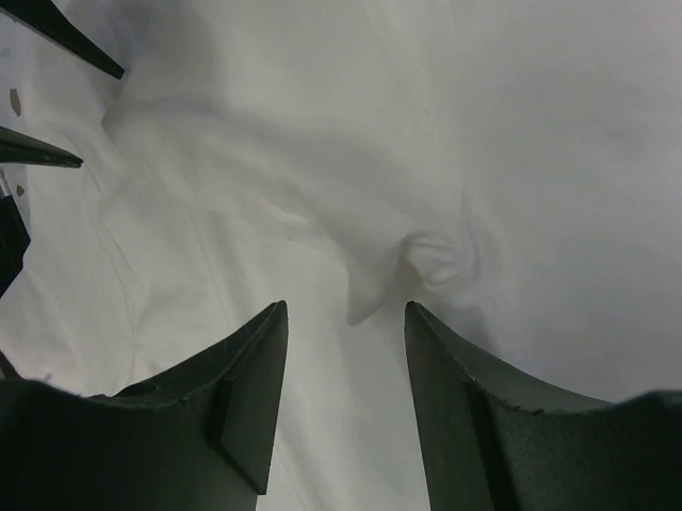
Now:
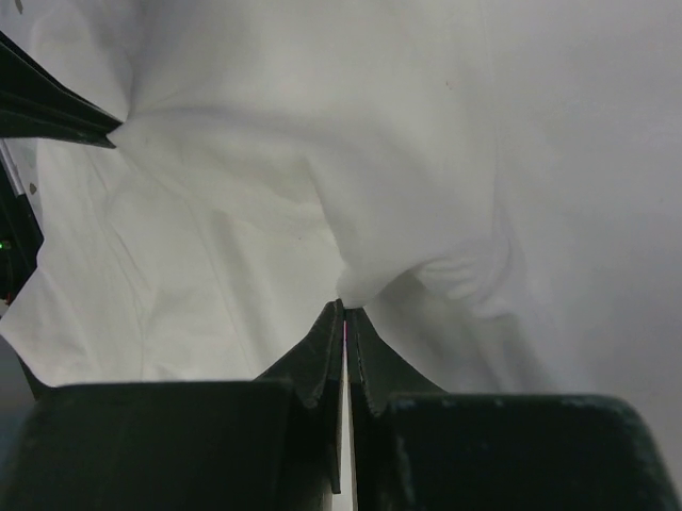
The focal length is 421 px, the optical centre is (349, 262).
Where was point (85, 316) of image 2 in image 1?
[73, 315]
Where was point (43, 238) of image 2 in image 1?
[29, 240]
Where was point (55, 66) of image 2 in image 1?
[52, 73]
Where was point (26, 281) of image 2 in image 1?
[11, 282]
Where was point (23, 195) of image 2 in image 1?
[10, 197]
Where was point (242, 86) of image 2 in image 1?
[241, 103]
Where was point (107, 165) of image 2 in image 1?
[102, 170]
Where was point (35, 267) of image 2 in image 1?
[21, 268]
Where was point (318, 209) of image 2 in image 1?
[310, 215]
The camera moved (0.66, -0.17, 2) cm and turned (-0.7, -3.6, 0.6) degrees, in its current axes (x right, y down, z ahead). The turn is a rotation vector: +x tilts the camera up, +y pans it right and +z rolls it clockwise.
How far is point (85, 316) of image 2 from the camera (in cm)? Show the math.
Same point in image 1: (73, 315)
Lens distortion: small
Corrected for the turn = (73, 315) rotated by (0.7, 3.6, -0.6) degrees = (110, 311)
Parallax in x = 110 − 85 = 25 px
Pixels from centre = 110 − 349 = -239 px
Depth = (focal length × move right − pixels from centre × move ahead) ÷ parallax = (421 × 0.66 − (-239) × 2) ÷ 25 = (277.86 − (-478)) ÷ 25 = 755.86 ÷ 25 = 30.2 cm
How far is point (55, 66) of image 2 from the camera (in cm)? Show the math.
Same point in image 1: (52, 73)
Lens distortion: small
Corrected for the turn = (52, 73) rotated by (0.7, 3.6, -0.6) degrees = (87, 78)
Parallax in x = 87 − 55 = 32 px
Pixels from centre = 87 − 349 = -262 px
Depth = (focal length × move right − pixels from centre × move ahead) ÷ parallax = (421 × 0.66 − (-262) × 2) ÷ 32 = (277.86 − (-524)) ÷ 32 = 801.86 ÷ 32 = 25.1 cm
